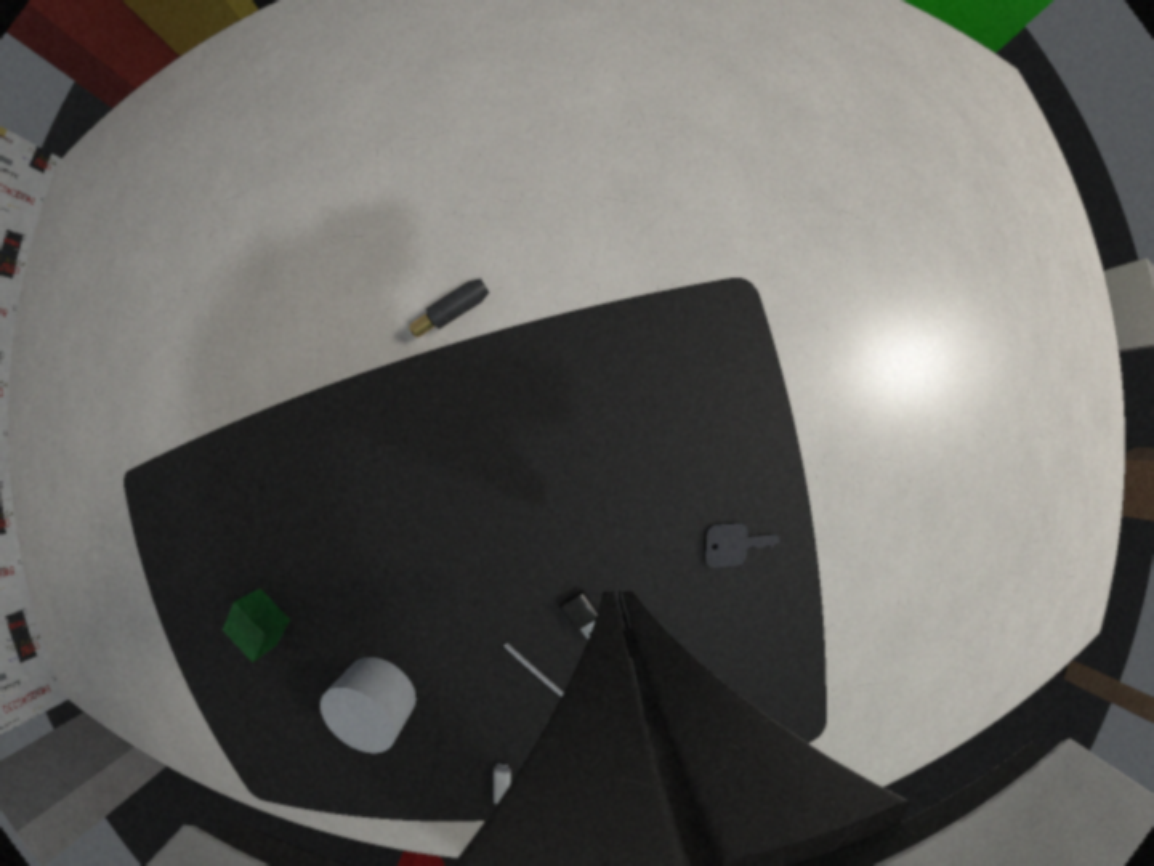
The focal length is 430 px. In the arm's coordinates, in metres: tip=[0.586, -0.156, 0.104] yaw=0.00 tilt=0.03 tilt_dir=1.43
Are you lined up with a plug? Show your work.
Plug: at (451, 307)
Going straight down, the gripper lands at: (602, 546)
Gap right in the picture ~ -0.081 m
Gap up in the picture ~ 0.134 m
Picture right, in the arm's axes = (cos(yaw), sin(yaw)) = (cos(0.00), sin(0.00)) = (1.000, 0.000)
Picture up, in the arm's axes = (-sin(yaw), cos(yaw)) = (0.000, 1.000)
Move = gap right * picture right + gap up * picture up = -0.081 * (1.000, 0.000) + 0.134 * (0.000, 1.000) = (-0.081, 0.134) m
New position = tip + move = (0.586, -0.156) + (-0.081, 0.134) = (0.505, -0.022) m
Length of the move = sqrt((-0.081)**2 + 0.134**2) = 0.157 m
Lined up (within 0.02 m)? 0.157 >= 0.02, so no
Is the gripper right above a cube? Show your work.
Cube: at (255, 624)
Going straight down, the gripper lands at: (602, 546)
Gap right in the picture ~ -0.222 m
Gap up in the picture ~ -0.055 m
Picture right, in the arm's axes = (cos(yaw), sin(yaw)) = (cos(0.00), sin(0.00)) = (1.000, 0.000)
Picture up, in the arm's axes = (-sin(yaw), cos(yaw)) = (0.000, 1.000)
Move = gap right * picture right + gap up * picture up = -0.222 * (1.000, 0.000) + (-0.055) * (0.000, 1.000) = (-0.222, -0.055) m
New position = tip + move = (0.586, -0.156) + (-0.222, -0.055) = (0.364, -0.211) m
Length of the move = sqrt((-0.222)**2 + (-0.055)**2) = 0.229 m
Lined up (within 0.02 m)? 0.229 >= 0.02, so no
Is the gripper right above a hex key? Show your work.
Hex key: at (532, 669)
Going straight down, the gripper lands at: (602, 546)
Gap right in the picture ~ -0.043 m
Gap up in the picture ~ -0.078 m
Picture right, in the arm's axes = (cos(yaw), sin(yaw)) = (cos(0.00), sin(0.00)) = (1.000, 0.000)
Picture up, in the arm's axes = (-sin(yaw), cos(yaw)) = (0.000, 1.000)
Move = gap right * picture right + gap up * picture up = -0.043 * (1.000, 0.000) + (-0.078) * (0.000, 1.000) = (-0.043, -0.078) m
New position = tip + move = (0.586, -0.156) + (-0.043, -0.078) = (0.543, -0.234) m
Length of the move = sqrt((-0.043)**2 + (-0.078)**2) = 0.089 m
Lined up (within 0.02 m)? 0.089 >= 0.02, so no
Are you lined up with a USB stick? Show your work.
USB stick: at (579, 611)
Going straight down, the gripper lands at: (602, 546)
Gap right in the picture ~ -0.014 m
Gap up in the picture ~ -0.036 m
Picture right, in the arm's axes = (cos(yaw), sin(yaw)) = (cos(0.00), sin(0.00)) = (1.000, 0.000)
Picture up, in the arm's axes = (-sin(yaw), cos(yaw)) = (0.000, 1.000)
Move = gap right * picture right + gap up * picture up = -0.014 * (1.000, 0.000) + (-0.036) * (0.000, 1.000) = (-0.014, -0.036) m
New position = tip + move = (0.586, -0.156) + (-0.014, -0.036) = (0.572, -0.192) m
Length of the move = sqrt((-0.014)**2 + (-0.036)**2) = 0.039 m
Lined up (within 0.02 m)? 0.039 >= 0.02, so no
